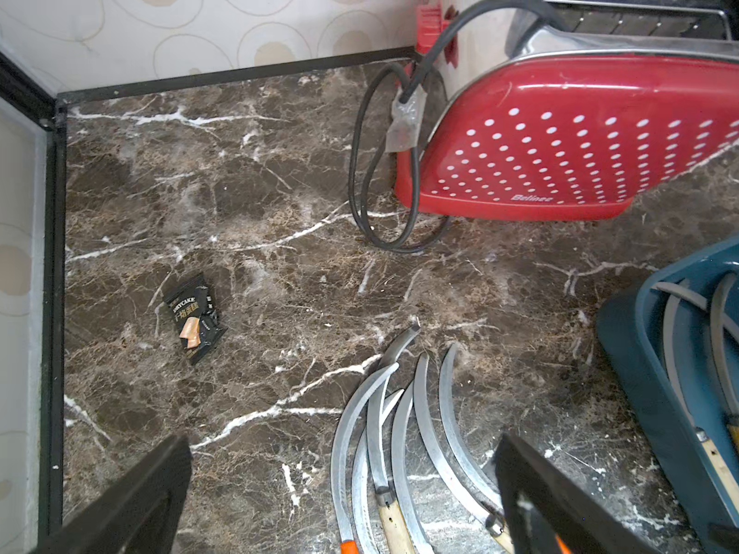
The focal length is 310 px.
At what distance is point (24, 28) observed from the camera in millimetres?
321

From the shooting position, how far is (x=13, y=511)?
0.985 feet

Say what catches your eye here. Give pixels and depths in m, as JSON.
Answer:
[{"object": "small black snack packet", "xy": [194, 319], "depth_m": 0.315}]

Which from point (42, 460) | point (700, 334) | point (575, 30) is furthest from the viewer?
point (700, 334)

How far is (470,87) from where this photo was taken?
236 millimetres

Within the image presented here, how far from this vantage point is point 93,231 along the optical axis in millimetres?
342

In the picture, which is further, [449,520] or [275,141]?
[275,141]

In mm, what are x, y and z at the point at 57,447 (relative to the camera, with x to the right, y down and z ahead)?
(-339, 173, 308)

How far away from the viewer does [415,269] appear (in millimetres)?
375

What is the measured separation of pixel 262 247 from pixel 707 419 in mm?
523

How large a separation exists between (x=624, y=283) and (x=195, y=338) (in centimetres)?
49.9

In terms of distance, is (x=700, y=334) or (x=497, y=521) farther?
(x=700, y=334)

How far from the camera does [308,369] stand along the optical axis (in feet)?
1.110

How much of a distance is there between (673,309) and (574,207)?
0.158 metres

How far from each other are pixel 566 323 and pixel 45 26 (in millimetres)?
682

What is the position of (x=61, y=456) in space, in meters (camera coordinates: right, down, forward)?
(-0.330, 0.180, 0.305)

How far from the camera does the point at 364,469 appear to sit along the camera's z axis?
322 mm

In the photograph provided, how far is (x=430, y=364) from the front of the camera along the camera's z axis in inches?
13.96
